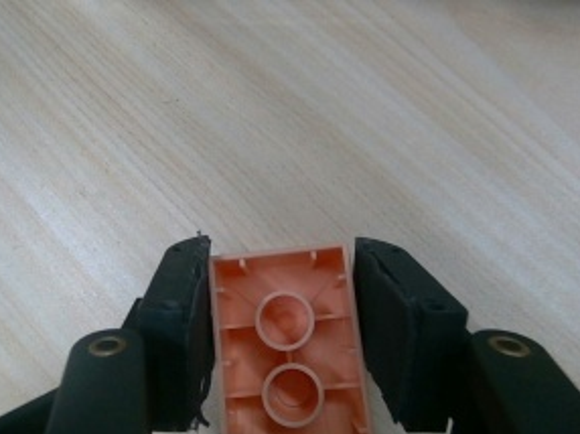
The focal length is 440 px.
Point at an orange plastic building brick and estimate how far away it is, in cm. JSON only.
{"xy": [297, 432], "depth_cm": 7.9}
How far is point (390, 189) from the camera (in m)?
0.125
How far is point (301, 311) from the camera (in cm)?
8.3
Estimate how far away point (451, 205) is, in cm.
12.2
